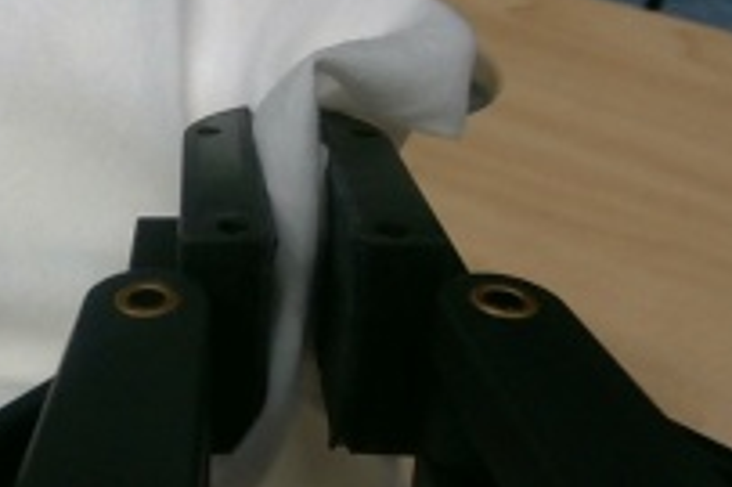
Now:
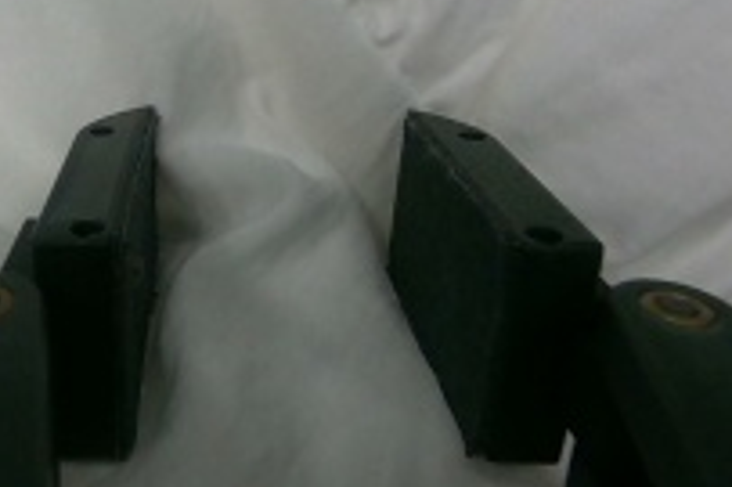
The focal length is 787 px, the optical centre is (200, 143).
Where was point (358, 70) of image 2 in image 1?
out of view
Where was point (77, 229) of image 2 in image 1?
on the gripper
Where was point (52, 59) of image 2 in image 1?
out of view
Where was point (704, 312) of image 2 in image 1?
on the gripper
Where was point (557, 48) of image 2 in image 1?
out of view
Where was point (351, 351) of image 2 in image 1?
out of view
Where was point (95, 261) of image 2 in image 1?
on the gripper
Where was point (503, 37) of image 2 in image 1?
out of view
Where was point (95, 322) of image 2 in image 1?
on the gripper
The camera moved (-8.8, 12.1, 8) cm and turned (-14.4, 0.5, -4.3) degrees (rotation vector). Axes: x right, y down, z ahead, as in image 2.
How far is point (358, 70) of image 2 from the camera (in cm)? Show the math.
In image 1: out of view, so can't triangulate
Estimated depth ≈ 12.7 cm
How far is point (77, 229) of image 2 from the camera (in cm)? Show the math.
In image 1: it moves with the camera, so can't triangulate
Estimated depth ≈ 8.0 cm
